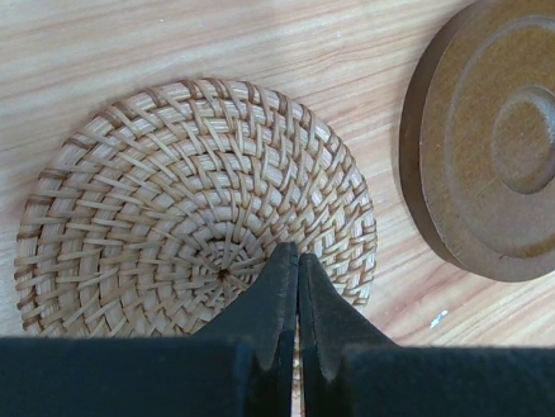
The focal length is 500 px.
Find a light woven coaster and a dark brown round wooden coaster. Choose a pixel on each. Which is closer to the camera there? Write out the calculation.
Light woven coaster: at (160, 211), depth: about 13.3 cm
Dark brown round wooden coaster: at (512, 142), depth: about 18.6 cm
Comparison: 13.3 < 18.6
Closer to the camera: light woven coaster
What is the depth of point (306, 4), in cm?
15.0
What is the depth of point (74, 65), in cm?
12.5
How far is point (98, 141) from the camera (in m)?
0.12
